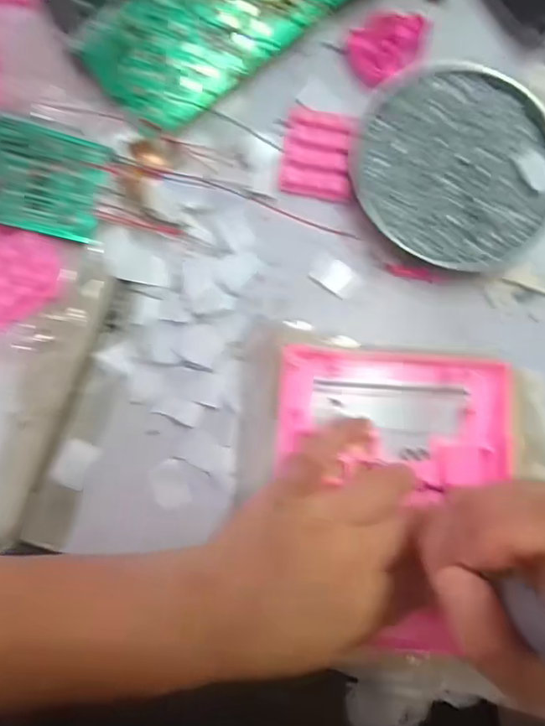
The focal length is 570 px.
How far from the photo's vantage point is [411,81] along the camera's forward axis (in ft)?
1.185

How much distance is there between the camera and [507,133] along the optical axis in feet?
1.189

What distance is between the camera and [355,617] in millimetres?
261

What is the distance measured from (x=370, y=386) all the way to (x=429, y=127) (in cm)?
17.6

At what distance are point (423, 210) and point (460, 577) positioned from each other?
24.3 cm

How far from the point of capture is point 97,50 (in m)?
0.350

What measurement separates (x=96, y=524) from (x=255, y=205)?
22.5 cm

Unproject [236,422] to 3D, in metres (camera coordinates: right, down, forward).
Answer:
(-0.022, 0.037, 0.363)

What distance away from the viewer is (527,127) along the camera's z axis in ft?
1.187

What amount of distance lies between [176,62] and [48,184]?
11.3cm

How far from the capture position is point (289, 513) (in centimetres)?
27.5

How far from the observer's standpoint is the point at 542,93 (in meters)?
0.392

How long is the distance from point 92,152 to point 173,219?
0.064 m

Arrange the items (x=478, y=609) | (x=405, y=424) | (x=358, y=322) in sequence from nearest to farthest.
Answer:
(x=478, y=609)
(x=405, y=424)
(x=358, y=322)

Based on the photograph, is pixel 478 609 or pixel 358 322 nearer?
pixel 478 609

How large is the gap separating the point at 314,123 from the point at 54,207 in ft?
0.572

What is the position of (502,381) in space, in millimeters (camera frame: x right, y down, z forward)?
(133, 11, 326)

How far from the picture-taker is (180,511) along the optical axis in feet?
1.179

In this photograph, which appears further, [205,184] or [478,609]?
[205,184]

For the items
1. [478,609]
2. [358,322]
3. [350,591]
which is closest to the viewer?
[478,609]

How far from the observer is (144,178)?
0.364 meters

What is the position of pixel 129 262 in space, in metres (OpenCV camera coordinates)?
(-0.091, -0.064, 0.363)

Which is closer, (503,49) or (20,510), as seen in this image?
(20,510)
